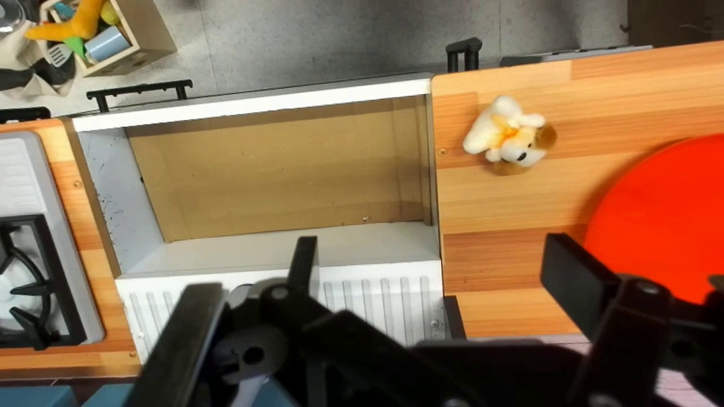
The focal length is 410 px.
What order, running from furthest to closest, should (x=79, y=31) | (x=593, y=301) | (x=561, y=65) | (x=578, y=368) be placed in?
(x=79, y=31) → (x=561, y=65) → (x=593, y=301) → (x=578, y=368)

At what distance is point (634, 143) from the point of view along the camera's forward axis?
1.109 ft

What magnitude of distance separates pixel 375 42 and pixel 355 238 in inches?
21.83

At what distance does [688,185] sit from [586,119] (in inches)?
4.02

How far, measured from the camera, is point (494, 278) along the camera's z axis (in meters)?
0.38

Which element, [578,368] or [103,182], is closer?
[578,368]

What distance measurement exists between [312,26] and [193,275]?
0.63 metres

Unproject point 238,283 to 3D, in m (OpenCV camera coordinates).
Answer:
(-0.119, 0.078, 0.403)

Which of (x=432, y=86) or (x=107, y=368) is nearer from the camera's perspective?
(x=432, y=86)

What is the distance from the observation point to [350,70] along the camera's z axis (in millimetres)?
879

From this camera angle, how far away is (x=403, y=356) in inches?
3.22

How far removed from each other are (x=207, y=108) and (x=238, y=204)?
0.14m

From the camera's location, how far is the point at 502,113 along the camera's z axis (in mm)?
302

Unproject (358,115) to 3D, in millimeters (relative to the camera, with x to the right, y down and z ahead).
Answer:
(-3, -92, 433)

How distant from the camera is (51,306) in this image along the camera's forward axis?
0.42m

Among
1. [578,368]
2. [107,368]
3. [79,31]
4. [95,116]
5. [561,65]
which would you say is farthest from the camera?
[79,31]

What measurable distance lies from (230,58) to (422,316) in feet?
2.42

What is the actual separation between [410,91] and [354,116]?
3.80 inches

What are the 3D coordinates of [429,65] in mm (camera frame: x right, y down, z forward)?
(142, -287, 862)

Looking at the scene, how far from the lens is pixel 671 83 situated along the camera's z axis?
12.73 inches

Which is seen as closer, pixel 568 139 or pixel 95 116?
pixel 568 139

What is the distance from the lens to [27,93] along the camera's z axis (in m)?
0.93

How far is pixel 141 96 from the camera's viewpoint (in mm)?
835
